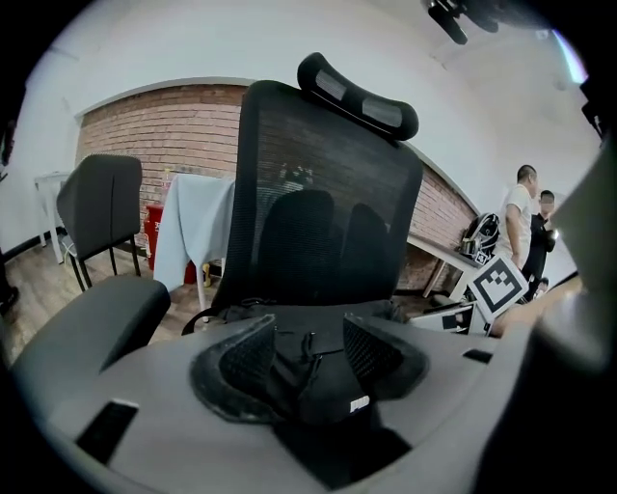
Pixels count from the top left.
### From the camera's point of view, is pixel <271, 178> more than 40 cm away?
no

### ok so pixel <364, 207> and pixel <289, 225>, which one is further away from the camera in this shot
pixel <364, 207>

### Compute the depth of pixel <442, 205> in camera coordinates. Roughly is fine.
about 124 cm

